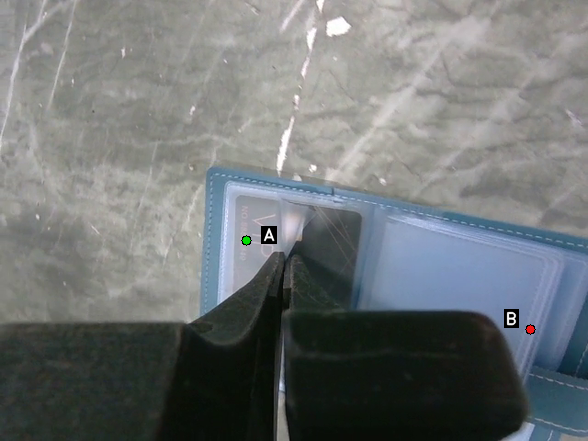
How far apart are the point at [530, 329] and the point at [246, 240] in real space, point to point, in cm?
11.9 centimeters.
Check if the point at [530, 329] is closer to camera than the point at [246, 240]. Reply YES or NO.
YES.
